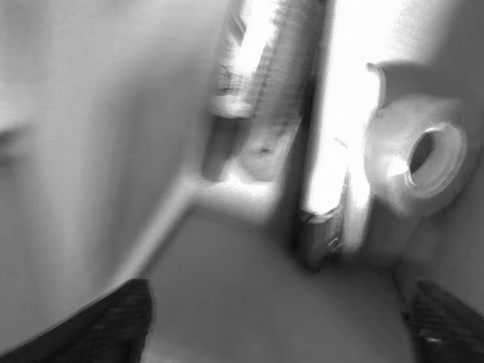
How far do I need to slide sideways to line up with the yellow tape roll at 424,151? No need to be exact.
77 mm right
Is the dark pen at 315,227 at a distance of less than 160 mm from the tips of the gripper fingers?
Yes
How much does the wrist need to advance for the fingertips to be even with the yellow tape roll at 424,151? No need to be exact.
86 mm
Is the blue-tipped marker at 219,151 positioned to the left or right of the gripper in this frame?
Left
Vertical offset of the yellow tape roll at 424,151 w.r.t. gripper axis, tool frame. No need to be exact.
13 mm up
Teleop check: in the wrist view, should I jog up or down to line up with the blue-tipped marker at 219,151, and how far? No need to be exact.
15 mm up
